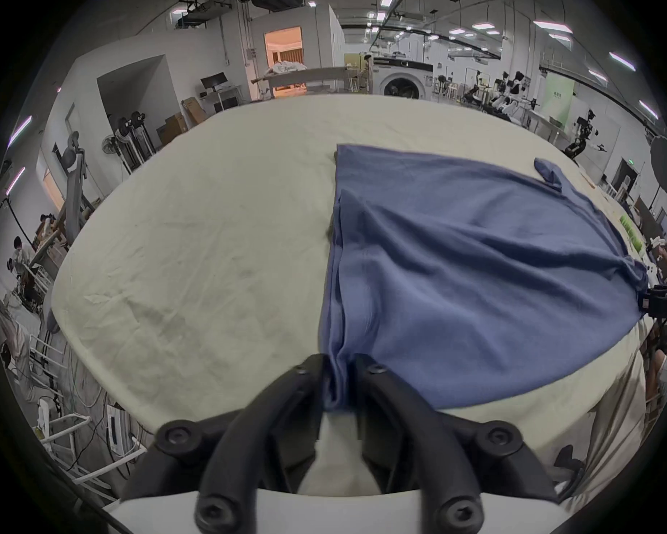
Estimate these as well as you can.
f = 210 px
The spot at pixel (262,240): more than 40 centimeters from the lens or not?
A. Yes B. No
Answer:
B
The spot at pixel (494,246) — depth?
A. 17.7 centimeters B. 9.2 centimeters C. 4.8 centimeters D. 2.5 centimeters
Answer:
A
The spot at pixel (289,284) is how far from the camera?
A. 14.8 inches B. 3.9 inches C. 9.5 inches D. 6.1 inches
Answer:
D
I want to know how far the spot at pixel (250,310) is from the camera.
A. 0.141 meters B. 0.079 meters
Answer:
A
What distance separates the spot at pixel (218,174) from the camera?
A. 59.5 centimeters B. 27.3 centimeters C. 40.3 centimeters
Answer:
B
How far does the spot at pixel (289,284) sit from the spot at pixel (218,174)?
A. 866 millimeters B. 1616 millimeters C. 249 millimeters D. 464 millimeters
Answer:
C
